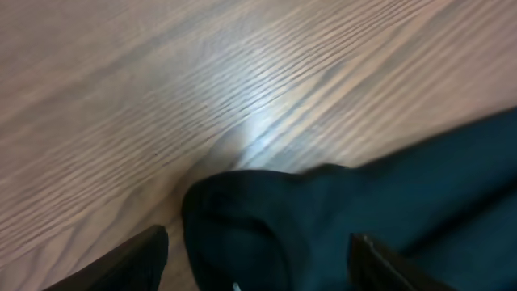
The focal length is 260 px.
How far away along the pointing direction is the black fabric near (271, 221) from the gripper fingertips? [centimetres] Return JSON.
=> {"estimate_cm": 7.3}
